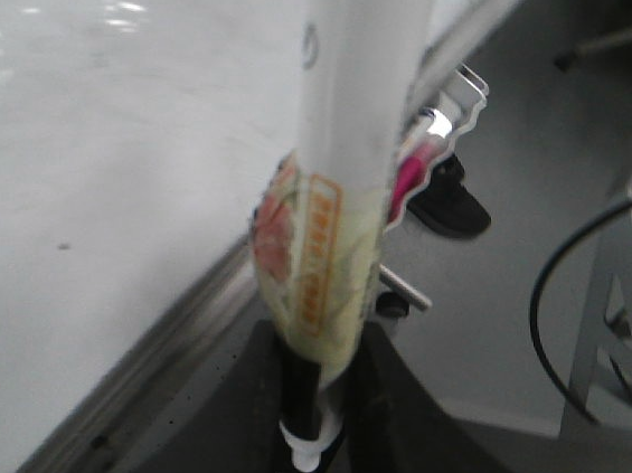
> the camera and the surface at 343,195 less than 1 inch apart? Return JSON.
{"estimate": false}
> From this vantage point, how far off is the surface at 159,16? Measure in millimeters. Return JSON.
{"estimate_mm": 139}
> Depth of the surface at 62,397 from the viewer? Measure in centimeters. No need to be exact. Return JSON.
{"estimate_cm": 14}
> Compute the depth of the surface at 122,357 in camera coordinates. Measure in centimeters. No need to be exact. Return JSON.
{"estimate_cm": 15}
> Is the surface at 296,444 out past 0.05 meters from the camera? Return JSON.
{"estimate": true}
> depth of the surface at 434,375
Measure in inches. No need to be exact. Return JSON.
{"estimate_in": 47}
